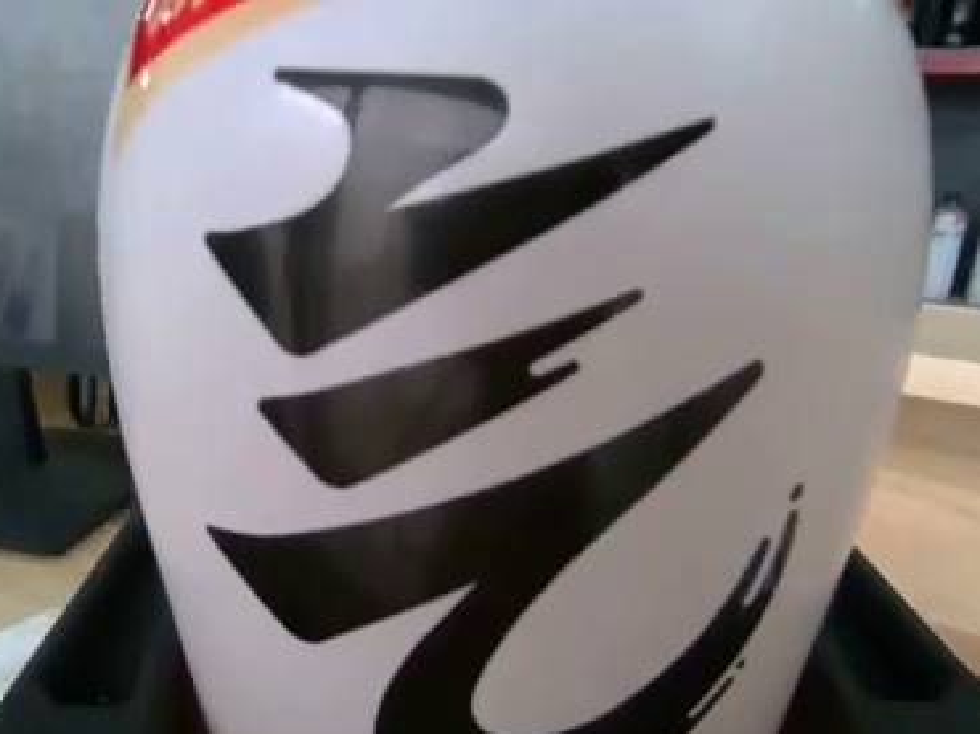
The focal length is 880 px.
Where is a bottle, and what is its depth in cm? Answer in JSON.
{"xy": [512, 451], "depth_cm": 5.8}
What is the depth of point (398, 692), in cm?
6.8
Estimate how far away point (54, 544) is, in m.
0.529
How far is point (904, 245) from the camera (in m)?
0.060
